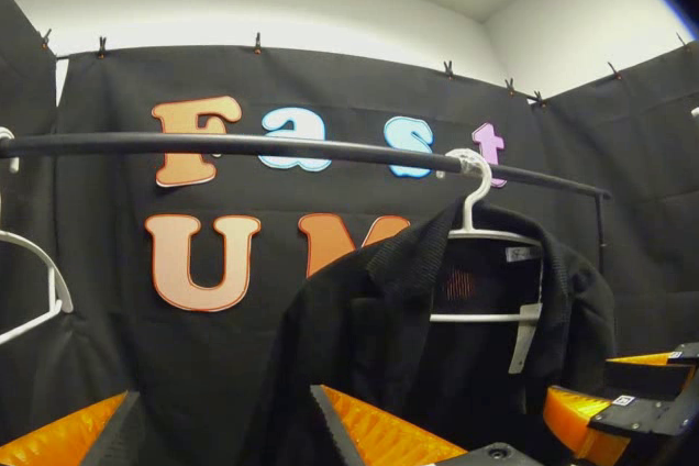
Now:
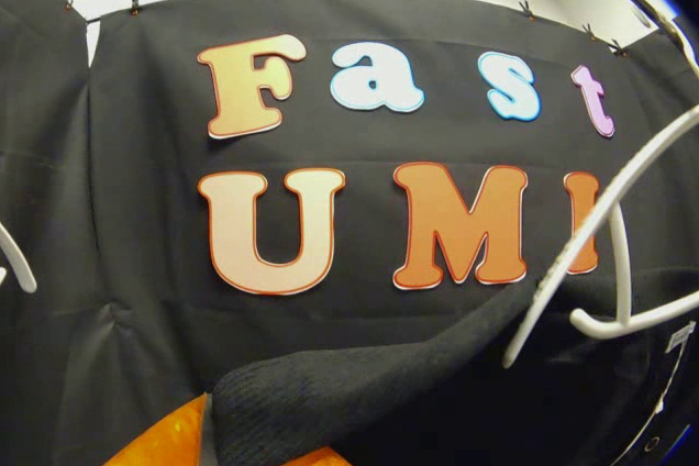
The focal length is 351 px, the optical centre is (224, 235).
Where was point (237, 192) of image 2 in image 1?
[176, 231]
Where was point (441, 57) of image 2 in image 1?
[353, 123]
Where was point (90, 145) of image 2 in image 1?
[56, 181]
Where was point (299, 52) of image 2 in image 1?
[236, 114]
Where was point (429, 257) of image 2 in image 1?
hidden
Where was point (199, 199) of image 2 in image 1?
[145, 234]
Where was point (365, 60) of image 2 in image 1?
[289, 124]
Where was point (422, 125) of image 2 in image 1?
[327, 182]
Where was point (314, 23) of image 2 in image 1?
[253, 86]
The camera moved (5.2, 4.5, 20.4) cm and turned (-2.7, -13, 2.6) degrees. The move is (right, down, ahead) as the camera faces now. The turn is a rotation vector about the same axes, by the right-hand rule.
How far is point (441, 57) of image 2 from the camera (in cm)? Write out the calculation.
In image 1: (353, 123)
Lens distortion: too large to triangulate
Depth ≈ 65.3 cm
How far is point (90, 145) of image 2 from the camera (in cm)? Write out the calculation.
In image 1: (56, 181)
Lens distortion: too large to triangulate
Depth ≈ 77.8 cm
